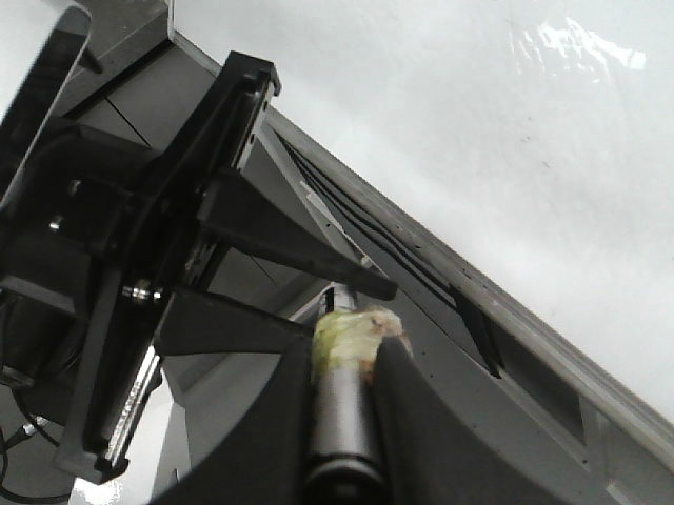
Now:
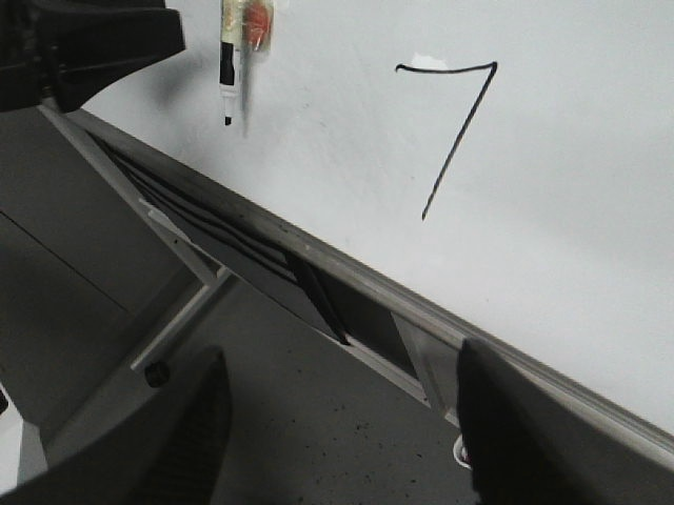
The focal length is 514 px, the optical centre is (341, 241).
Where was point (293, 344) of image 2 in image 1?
[428, 346]
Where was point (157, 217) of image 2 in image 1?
[314, 201]
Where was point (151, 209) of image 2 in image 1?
[309, 193]
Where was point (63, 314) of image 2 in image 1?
[220, 277]
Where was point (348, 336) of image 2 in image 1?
[500, 369]
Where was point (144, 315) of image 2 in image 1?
[288, 288]
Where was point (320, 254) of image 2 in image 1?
[512, 316]
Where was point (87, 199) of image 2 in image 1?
[254, 175]
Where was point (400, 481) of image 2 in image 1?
out of view
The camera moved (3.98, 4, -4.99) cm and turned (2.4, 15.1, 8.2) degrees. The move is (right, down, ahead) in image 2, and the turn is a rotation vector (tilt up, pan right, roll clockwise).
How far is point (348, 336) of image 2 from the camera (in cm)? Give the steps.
In image 1: (500, 369)
Lens distortion: small
With the camera's turn undone = (500, 369) rotated by (-2.4, -15.1, -8.2) degrees = (378, 372)
Shift in y = 372 - 336 = 36 px
Pixels from centre = 372 - 241 = 131 px
Depth = (focal length * move down - pixels from centre * move ahead) / shift = (514 * 4 - 131 * (-4.99)) / 36 = (2056 - (-653.69)) / 36 = 2709.69 / 36 = 75.3 cm
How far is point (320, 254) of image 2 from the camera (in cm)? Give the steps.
In image 1: (512, 316)
Lens distortion: small
With the camera's turn undone = (512, 316) rotated by (-2.4, -15.1, -8.2) degrees = (382, 319)
Shift in y = 319 - 254 = 65 px
Pixels from centre = 319 - 241 = 78 px
Depth = (focal length * move down - pixels from centre * move ahead) / shift = (514 * 4 - 78 * (-4.99)) / 65 = (2056 - (-389.22)) / 65 = 2445.22 / 65 = 37.6 cm
